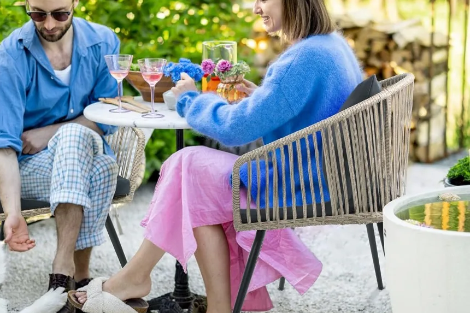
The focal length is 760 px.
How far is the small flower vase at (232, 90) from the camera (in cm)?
287.7
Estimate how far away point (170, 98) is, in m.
2.931
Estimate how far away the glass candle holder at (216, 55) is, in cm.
297.3
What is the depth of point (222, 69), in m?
2.873
